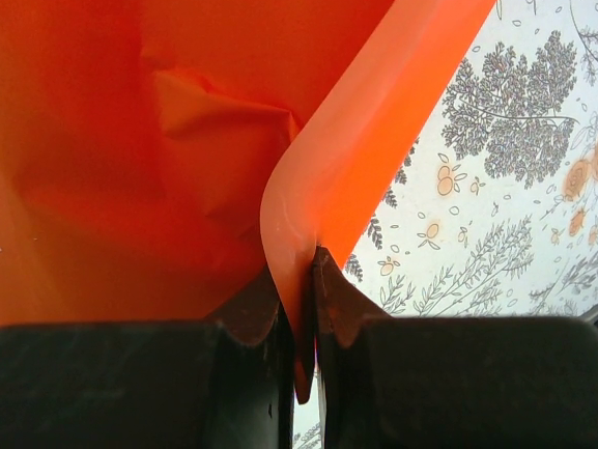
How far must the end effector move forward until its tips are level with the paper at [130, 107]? approx. 0.022 m
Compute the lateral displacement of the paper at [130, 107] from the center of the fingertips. 0.055 m to the left
